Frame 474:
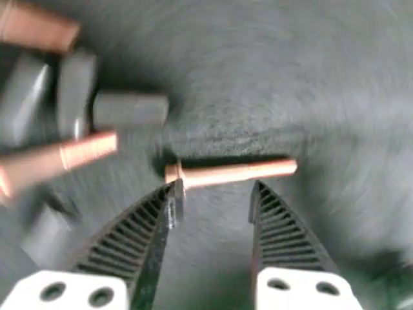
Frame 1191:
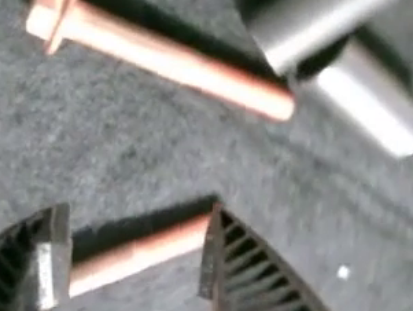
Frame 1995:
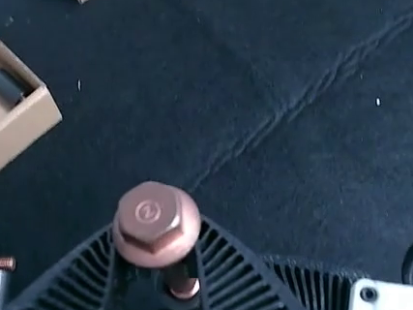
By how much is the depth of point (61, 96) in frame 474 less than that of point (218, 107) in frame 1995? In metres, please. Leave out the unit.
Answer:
0.188
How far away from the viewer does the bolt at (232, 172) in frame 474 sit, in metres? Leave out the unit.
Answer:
0.161
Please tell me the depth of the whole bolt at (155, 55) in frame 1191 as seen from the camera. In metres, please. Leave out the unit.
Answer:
0.152
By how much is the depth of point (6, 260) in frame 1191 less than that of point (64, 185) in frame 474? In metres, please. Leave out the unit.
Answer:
0.055
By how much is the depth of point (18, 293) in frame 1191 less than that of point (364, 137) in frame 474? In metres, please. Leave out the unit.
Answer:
0.050
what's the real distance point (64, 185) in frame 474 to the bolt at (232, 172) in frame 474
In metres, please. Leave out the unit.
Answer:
0.096
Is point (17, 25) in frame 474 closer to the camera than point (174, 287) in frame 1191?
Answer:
Yes.
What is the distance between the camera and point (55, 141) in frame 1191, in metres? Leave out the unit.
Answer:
0.168
